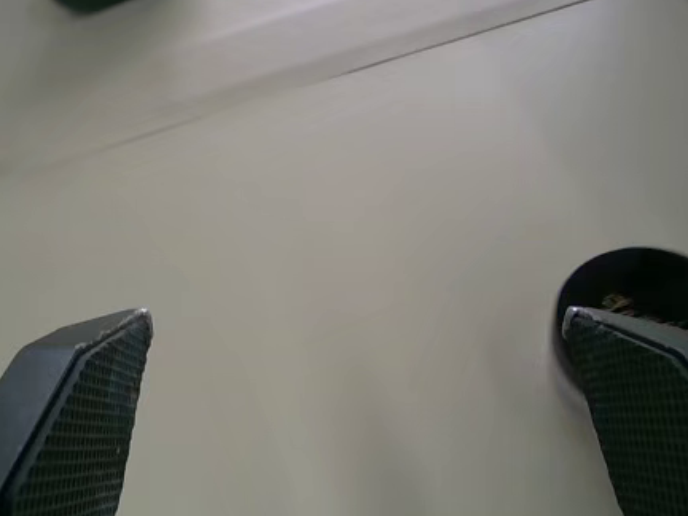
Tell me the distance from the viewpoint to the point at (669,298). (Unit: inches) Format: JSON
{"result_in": 7.4}
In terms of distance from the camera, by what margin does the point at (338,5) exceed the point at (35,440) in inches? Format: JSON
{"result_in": 11.4}
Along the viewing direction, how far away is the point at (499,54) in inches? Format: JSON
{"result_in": 11.8}
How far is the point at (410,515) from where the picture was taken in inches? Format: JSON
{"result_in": 7.4}
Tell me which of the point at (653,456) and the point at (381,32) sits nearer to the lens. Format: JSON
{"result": "point at (653,456)"}
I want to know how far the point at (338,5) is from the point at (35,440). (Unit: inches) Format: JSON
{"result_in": 13.1}
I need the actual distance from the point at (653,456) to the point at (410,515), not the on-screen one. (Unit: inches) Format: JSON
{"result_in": 4.8}
